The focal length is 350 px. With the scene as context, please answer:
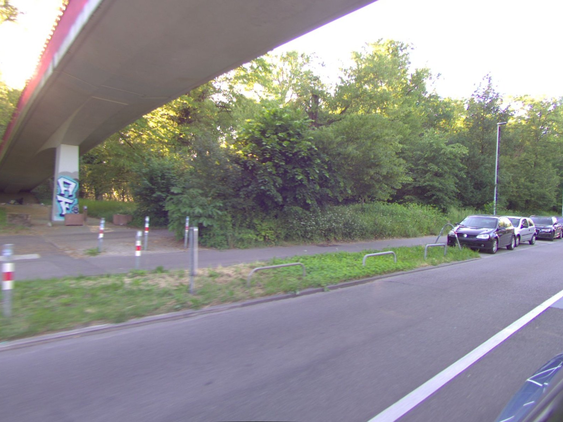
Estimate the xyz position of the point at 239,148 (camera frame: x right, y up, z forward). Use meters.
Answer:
(-1.54, 2.21, 12.82)

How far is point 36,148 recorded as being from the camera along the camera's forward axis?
19614 mm

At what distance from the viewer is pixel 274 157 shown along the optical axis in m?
12.8

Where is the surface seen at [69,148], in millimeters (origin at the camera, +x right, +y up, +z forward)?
(-10758, 3032, 17013)

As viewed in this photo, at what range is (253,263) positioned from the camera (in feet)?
27.5

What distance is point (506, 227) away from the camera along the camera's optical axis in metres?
14.8

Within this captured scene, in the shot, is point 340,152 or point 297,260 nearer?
point 297,260

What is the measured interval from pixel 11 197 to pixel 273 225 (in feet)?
118

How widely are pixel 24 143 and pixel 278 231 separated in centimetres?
1646

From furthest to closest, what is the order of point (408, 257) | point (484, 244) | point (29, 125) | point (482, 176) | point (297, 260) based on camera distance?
point (482, 176), point (29, 125), point (484, 244), point (408, 257), point (297, 260)

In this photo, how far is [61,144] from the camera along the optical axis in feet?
54.8

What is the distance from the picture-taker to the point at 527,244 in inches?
733

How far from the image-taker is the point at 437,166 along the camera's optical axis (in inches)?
1003

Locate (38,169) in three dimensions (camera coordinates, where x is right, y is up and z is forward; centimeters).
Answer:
(-1879, 310, 2573)

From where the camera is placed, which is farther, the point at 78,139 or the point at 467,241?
the point at 78,139

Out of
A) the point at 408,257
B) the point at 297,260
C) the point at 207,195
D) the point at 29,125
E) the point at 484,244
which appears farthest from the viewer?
the point at 29,125

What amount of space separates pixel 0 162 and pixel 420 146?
3378cm

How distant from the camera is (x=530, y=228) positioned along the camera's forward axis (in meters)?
18.5

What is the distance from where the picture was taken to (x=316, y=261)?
8.84 metres

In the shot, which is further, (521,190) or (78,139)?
(521,190)

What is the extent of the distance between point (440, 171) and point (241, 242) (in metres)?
21.4

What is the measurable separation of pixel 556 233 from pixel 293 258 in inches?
832

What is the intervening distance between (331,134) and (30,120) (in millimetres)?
13747
